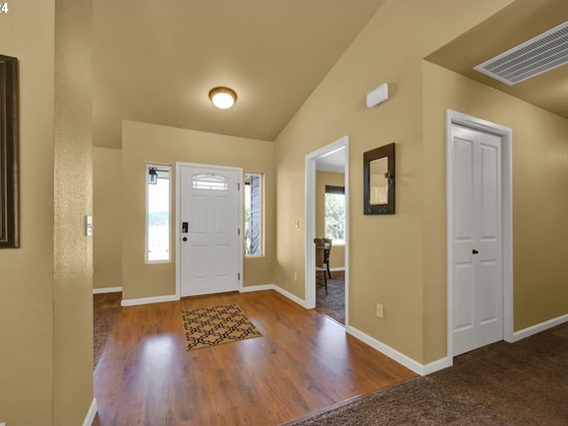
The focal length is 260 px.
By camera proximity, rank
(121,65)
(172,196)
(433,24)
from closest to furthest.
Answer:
1. (433,24)
2. (121,65)
3. (172,196)

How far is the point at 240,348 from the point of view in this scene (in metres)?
2.54

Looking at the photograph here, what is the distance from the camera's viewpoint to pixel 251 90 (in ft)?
11.6

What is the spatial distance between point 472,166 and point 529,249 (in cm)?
126

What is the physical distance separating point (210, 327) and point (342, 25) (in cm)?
362

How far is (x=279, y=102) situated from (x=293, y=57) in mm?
777

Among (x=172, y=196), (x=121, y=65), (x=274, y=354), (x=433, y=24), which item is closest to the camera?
(x=433, y=24)

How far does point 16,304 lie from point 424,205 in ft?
8.35

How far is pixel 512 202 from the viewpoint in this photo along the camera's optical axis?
2.69 metres

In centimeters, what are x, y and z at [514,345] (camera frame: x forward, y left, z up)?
(259, -228, -131)

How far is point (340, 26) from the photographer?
273 centimetres

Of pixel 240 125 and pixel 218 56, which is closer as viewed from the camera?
pixel 218 56

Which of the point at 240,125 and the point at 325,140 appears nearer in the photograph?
the point at 325,140

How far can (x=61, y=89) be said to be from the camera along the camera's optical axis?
124 cm

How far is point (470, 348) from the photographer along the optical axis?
8.09 ft

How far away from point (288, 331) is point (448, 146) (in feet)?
8.03

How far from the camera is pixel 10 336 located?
111 centimetres

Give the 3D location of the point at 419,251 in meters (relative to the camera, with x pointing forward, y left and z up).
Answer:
(2.12, -1.10, -0.31)

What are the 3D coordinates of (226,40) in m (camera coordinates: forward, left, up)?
(2.81, 0.63, 1.86)

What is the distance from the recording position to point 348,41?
2893mm

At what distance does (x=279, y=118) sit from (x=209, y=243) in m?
2.33

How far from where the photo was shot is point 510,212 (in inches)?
104

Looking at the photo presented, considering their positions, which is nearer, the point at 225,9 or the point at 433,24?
the point at 433,24
